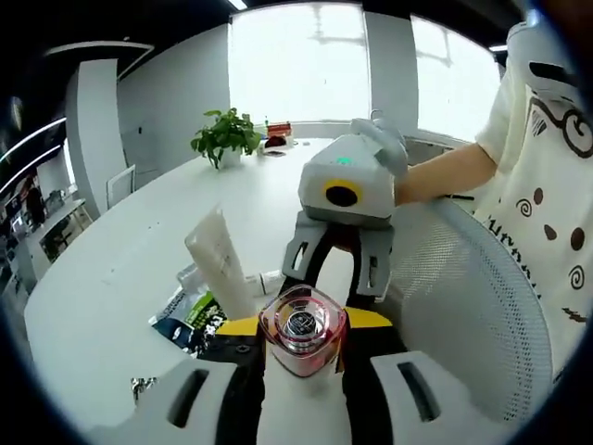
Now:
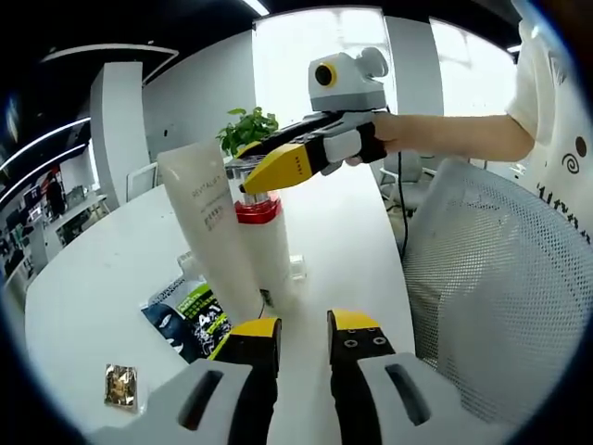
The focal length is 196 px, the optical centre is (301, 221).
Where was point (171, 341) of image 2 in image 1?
[187, 350]
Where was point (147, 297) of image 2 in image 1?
[154, 313]
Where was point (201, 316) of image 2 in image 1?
[208, 326]
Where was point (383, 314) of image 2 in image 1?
hidden
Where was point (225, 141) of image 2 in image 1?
[201, 143]
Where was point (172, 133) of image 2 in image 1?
[147, 130]
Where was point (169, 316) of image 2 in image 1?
[179, 328]
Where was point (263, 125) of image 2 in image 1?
[238, 127]
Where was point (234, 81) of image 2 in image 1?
[209, 76]
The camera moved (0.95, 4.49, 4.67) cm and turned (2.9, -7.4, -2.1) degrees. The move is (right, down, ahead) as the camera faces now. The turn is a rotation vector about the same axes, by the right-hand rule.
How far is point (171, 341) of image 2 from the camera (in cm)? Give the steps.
Same point in image 1: (187, 350)
Lens distortion: too large to triangulate
Depth by eye ≈ 15.8 cm
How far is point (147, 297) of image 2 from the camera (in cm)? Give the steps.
Same point in image 1: (154, 313)
Lens distortion: too large to triangulate
Depth by eye ≈ 21.9 cm
